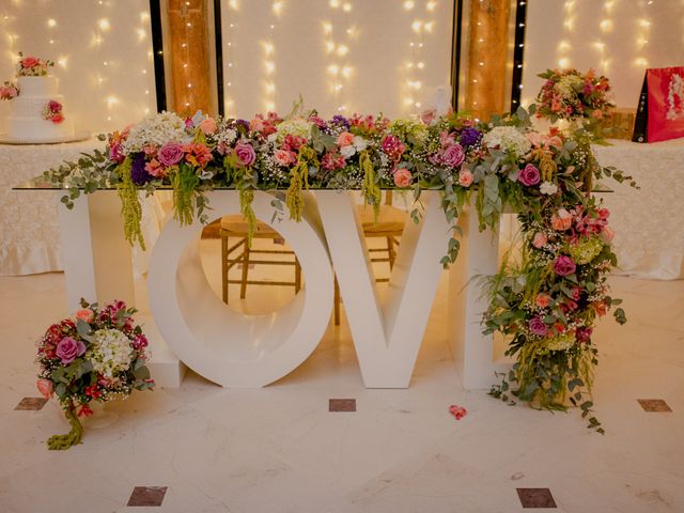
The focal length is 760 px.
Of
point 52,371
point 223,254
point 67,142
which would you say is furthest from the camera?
point 67,142

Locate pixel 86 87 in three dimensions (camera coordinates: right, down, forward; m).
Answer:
(-1.90, -1.26, 5.68)

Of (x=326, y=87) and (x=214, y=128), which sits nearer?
(x=214, y=128)

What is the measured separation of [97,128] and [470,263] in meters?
3.62

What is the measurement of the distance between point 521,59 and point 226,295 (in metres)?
2.94

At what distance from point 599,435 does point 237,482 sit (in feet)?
4.61

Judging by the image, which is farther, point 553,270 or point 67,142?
point 67,142

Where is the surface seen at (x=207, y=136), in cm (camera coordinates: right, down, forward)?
(-53, -48, 304)

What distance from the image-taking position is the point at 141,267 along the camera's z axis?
506cm

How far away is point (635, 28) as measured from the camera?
543 cm

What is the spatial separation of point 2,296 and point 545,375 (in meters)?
3.27

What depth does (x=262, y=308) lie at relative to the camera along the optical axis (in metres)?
4.37

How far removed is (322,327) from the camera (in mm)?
3275

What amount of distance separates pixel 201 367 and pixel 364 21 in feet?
11.1

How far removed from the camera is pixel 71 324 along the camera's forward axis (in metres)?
2.94

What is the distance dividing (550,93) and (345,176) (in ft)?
7.06

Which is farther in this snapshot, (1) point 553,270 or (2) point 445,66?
(2) point 445,66

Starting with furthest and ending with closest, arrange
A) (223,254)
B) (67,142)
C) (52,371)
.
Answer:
1. (67,142)
2. (223,254)
3. (52,371)

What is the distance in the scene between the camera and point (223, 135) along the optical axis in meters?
3.00

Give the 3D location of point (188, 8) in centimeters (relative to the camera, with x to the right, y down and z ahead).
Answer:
(-112, -182, 559)

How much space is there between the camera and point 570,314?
2998mm

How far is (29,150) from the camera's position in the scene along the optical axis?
4883 mm

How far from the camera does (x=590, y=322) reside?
3.05 m
